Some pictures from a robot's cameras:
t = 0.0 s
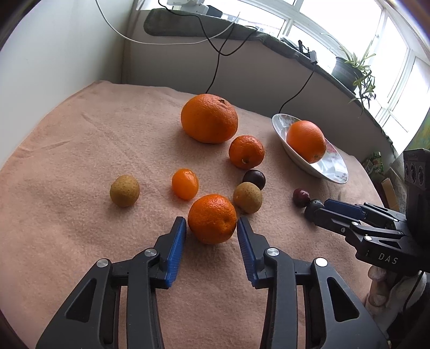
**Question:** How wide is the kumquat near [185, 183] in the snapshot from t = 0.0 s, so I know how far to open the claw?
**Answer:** Around 2.4 cm

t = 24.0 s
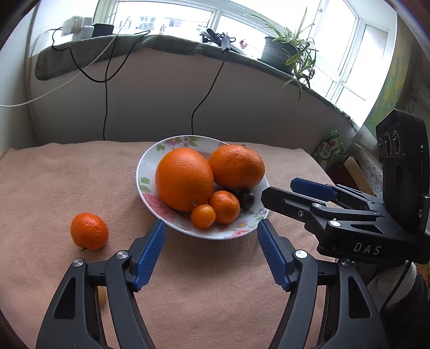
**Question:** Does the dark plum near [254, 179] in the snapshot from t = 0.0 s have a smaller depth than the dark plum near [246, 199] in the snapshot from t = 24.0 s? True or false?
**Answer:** True

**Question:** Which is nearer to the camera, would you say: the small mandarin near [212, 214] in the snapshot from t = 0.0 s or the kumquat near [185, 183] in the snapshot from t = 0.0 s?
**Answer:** The small mandarin

